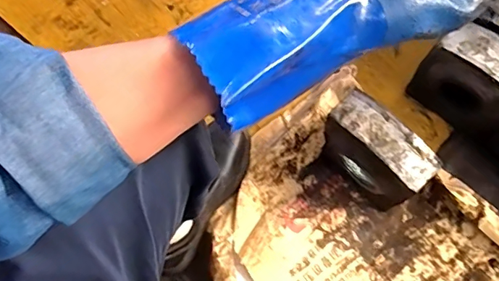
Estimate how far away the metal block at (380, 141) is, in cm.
70.2
